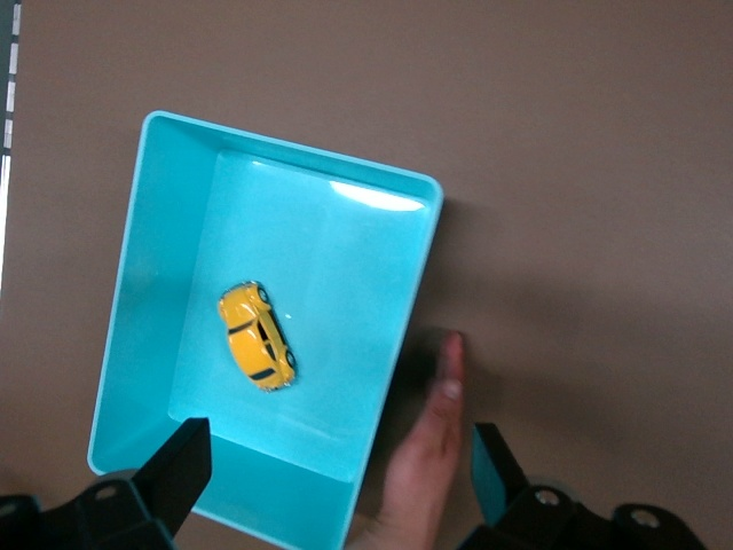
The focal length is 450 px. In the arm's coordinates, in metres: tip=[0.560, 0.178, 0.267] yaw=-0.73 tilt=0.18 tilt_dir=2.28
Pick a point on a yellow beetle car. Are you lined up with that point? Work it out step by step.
Yellow beetle car: at (257, 336)
Where the gripper would land: (397, 348)
Error right in the picture ≈ -0.141 m
Error up in the picture ≈ -0.006 m (measured parallel to the ground, though from here the point appears above the landing spot)
Picture right, in the arm's axes = (cos(yaw), sin(yaw)) = (cos(-0.73), sin(-0.73)) = (0.745, -0.667)
Picture up, in the arm's axes = (-sin(yaw), cos(yaw)) = (0.667, 0.745)
Move = error right × picture right + error up × picture up = -0.141 × (0.745, -0.667) + (-0.006) × (0.667, 0.745) = (-0.109, 0.090) m
Target = tip + move = (0.560, 0.178) + (-0.109, 0.090) = (0.451, 0.268) m
Length of the move = √((-0.109)² + 0.090²) = 0.141 m
Lined up (within 0.02 m)? 0.141 ≥ 0.02, so no
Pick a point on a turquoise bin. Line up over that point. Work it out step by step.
Turquoise bin: at (126, 309)
Where the gripper would land: (397, 348)
Error right in the picture ≈ -0.239 m
Error up in the picture ≈ 0.026 m
Picture right, in the arm's axes = (cos(yaw), sin(yaw)) = (cos(-0.73), sin(-0.73)) = (0.745, -0.667)
Picture up, in the arm's axes = (-sin(yaw), cos(yaw)) = (0.667, 0.745)
Move = error right × picture right + error up × picture up = -0.239 × (0.745, -0.667) + 0.026 × (0.667, 0.745) = (-0.161, 0.179) m
Target = tip + move = (0.560, 0.178) + (-0.161, 0.179) = (0.399, 0.357) m
Length of the move = √((-0.161)² + 0.179²) = 0.241 m
Lined up before moving (within 0.02 m)? 0.241 ≥ 0.02, so no
